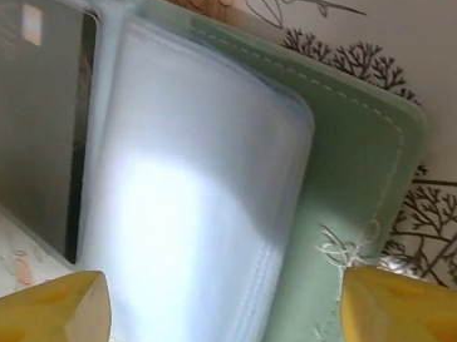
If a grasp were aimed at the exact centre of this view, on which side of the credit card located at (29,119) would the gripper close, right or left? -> Right
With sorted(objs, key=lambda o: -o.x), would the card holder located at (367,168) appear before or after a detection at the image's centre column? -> Before
